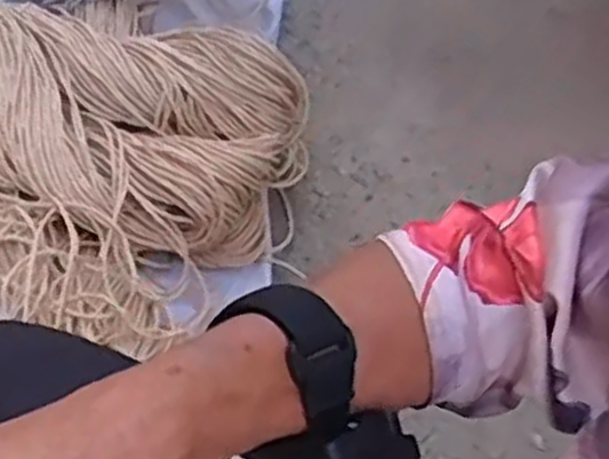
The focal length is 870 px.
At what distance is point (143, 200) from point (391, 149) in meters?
0.394

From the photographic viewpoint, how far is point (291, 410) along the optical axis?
0.297 metres

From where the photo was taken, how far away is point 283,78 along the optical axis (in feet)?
3.296

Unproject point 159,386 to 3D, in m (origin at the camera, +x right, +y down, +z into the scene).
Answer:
(-0.045, 0.048, 0.264)

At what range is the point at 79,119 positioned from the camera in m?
0.998

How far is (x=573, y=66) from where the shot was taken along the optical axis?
1370mm

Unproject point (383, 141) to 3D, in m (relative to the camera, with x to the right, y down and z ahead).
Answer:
(0.107, -0.120, 1.195)

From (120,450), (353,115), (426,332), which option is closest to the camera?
(120,450)

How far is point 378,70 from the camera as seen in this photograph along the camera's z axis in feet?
4.262

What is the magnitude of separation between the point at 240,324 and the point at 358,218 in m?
0.793

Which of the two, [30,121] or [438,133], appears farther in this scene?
[438,133]

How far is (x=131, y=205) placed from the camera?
0.953m

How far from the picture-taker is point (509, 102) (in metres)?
1.409

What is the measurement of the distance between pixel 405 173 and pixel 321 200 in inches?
4.60

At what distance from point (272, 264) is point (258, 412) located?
0.749 m

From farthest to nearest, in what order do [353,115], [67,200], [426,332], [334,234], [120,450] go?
[353,115], [334,234], [67,200], [426,332], [120,450]

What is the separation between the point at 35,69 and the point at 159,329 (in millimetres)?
350

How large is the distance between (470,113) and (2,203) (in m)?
0.738

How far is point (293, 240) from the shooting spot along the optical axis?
3.510ft

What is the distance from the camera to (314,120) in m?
1.196

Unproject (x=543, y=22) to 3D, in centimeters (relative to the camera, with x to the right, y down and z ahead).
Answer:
(36.9, -32.1, 137.7)

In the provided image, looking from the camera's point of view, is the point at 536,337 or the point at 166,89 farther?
the point at 166,89
